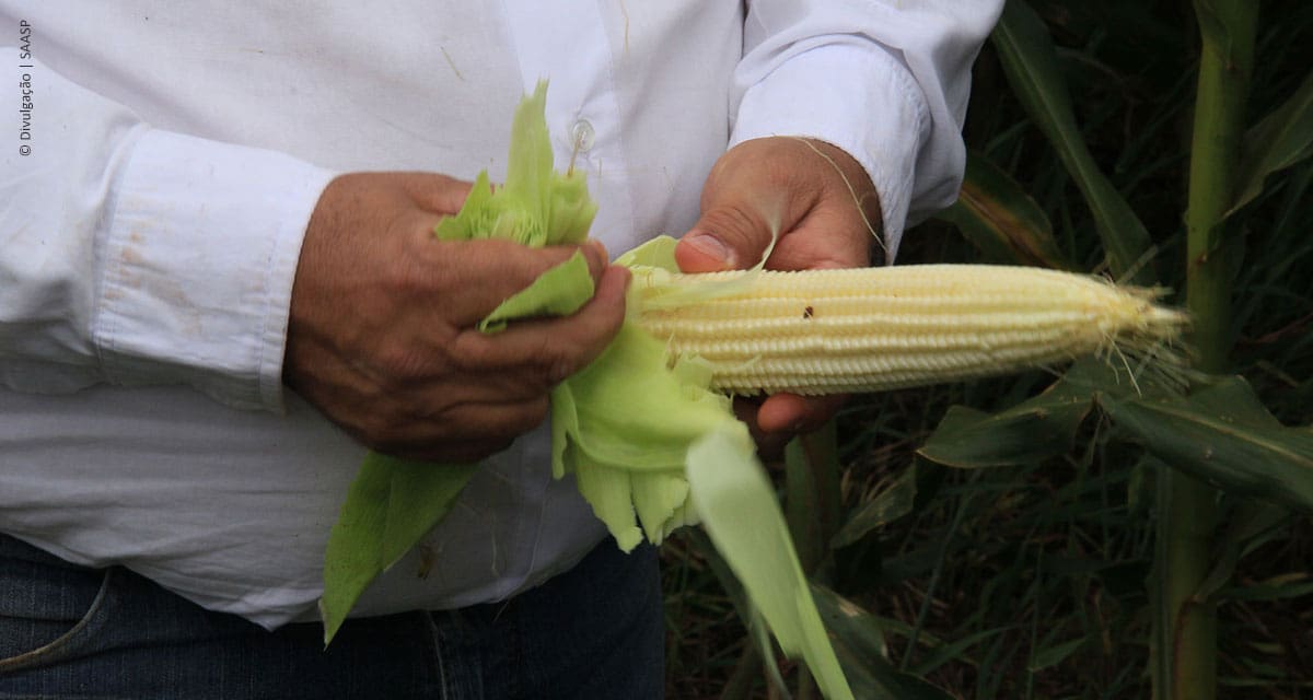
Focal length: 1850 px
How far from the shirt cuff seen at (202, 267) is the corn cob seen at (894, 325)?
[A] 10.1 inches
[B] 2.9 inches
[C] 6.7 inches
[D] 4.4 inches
[A] 10.1 inches
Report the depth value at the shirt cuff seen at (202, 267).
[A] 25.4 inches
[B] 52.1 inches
[A] 25.4 inches
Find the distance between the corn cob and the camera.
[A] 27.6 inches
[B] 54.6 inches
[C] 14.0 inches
[A] 27.6 inches
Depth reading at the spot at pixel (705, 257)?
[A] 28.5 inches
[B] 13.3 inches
[A] 28.5 inches
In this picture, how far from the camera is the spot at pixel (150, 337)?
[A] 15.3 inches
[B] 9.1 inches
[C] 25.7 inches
[C] 25.7 inches
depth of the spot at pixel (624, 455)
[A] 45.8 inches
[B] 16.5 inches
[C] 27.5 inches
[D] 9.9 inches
[C] 27.5 inches
